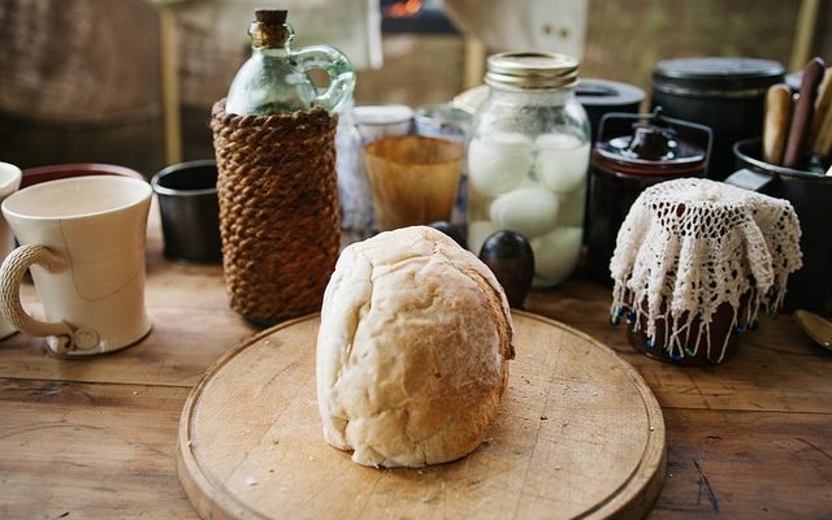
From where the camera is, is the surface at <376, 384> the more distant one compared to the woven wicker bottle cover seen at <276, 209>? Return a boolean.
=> false
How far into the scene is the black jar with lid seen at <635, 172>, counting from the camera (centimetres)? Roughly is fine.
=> 92
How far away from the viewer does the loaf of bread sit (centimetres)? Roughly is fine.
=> 72
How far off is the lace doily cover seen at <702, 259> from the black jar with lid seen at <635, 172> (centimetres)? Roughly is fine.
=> 12
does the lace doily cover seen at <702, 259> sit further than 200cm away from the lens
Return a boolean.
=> false
